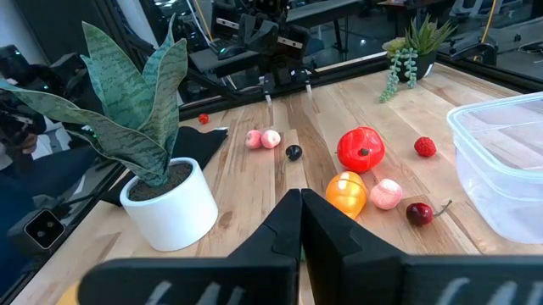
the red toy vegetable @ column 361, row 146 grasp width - 6 cm
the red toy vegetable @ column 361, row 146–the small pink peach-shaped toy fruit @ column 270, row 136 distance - 18 cm
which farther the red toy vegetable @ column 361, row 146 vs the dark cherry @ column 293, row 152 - The dark cherry
